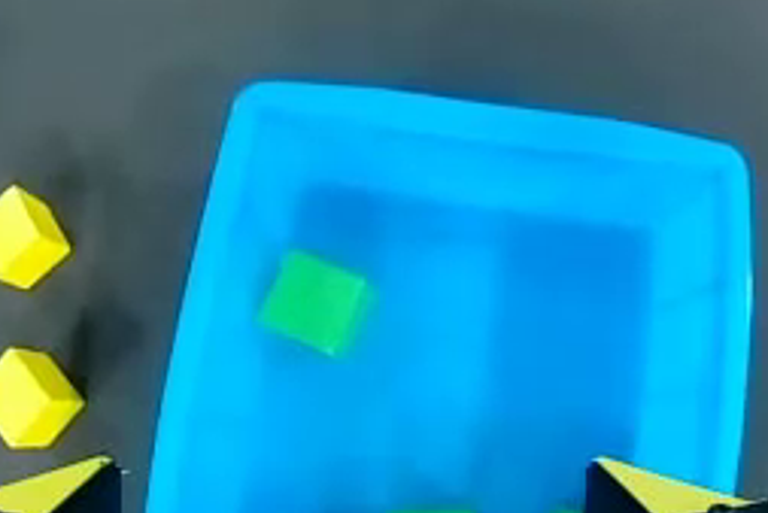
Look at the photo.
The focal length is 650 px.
**check: width of the green cube @ (317, 298) < 0.018 meters?
1) Yes
2) No**
2) No

**Between the yellow cube @ (22, 244) and the green cube @ (317, 298), what's the distance?
1) 0.674 meters
2) 0.228 meters
3) 0.132 meters
4) 0.392 meters**
3) 0.132 meters

